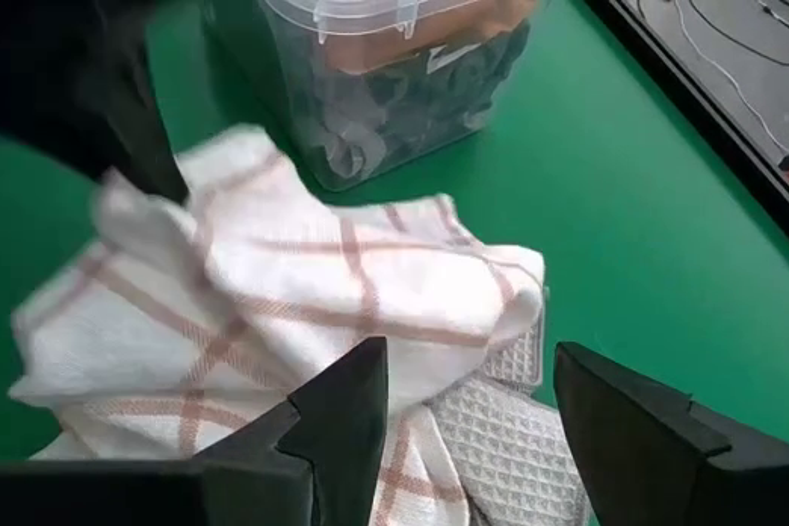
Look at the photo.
### For the red-grid towel at (225, 292) to come late in a sideways sweep across the picture, which side should the sweep start on, left or right?
right

### If the camera pans steadily, which direction, right or left, keeps the red-grid towel at (225, 292) in view the longest?
left

